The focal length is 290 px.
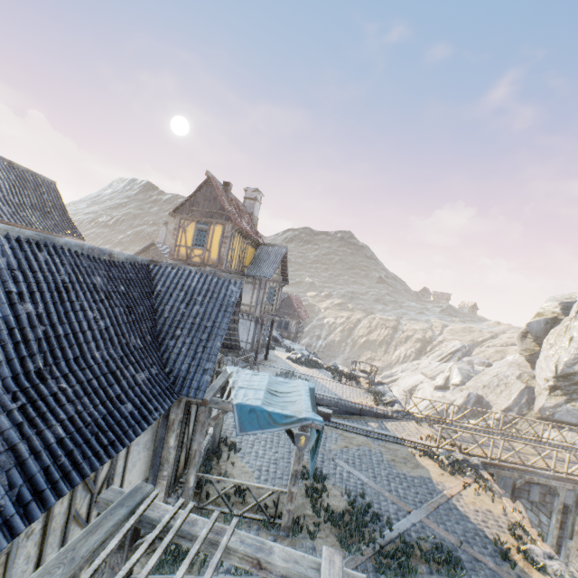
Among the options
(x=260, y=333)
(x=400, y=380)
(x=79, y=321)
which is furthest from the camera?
(x=400, y=380)

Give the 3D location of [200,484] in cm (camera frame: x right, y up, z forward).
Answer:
(-264, -580, 857)

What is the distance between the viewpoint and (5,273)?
426 centimetres

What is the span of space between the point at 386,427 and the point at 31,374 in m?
16.9

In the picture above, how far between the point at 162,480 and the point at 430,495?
30.5 feet

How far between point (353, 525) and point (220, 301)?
756 cm

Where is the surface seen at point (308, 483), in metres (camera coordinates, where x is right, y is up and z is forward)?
(0.66, -6.61, 9.82)

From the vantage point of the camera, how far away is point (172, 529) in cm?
360

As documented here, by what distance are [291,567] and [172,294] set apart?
6.94m

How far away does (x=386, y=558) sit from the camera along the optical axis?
7.41 metres

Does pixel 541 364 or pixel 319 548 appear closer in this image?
pixel 319 548

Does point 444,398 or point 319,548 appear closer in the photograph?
point 319,548

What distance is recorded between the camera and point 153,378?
6.39 meters

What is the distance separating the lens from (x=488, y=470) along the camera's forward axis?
1360cm

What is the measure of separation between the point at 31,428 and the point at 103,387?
4.68 feet

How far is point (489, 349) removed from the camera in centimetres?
5728

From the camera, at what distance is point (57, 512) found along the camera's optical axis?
4.08 meters

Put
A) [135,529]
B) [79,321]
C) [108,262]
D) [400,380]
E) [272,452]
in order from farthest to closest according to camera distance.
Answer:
1. [400,380]
2. [272,452]
3. [108,262]
4. [79,321]
5. [135,529]

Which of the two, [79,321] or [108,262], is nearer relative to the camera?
[79,321]

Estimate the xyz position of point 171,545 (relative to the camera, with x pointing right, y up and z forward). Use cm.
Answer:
(-266, -579, 653)

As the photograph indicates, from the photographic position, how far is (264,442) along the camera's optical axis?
1193cm

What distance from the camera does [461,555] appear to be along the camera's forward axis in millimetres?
8000

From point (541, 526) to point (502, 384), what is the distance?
82.3 feet
